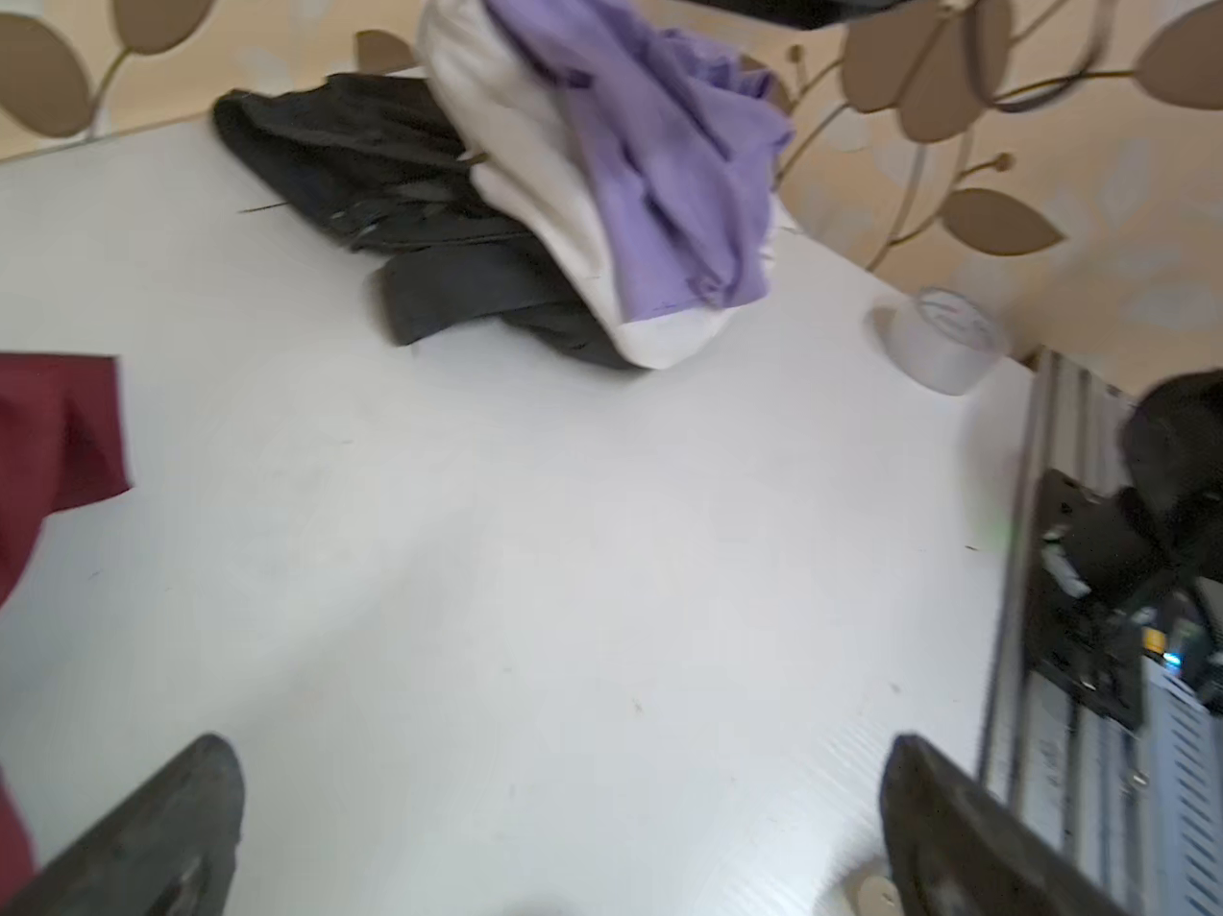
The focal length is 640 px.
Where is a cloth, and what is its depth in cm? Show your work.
Pixel: (503, 108)
Edge pixels: (421, 18), (689, 355)
Span in pixels = sqrt((689 - 421)^2 + (355 - 18)^2) = 431 px
Actual span ≈ 27.3 cm
Distance from the camera = focal length * actual span / span in pixels = 640 * 27.3 / 431 = 40.5 cm
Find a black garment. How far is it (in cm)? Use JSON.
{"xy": [356, 145], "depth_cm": 50.8}
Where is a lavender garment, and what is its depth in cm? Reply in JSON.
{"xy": [676, 121], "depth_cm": 40.2}
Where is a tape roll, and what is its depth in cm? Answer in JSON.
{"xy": [945, 341], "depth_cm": 54.0}
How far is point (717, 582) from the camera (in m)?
0.374
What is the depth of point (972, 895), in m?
0.073
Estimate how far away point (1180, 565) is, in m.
0.367
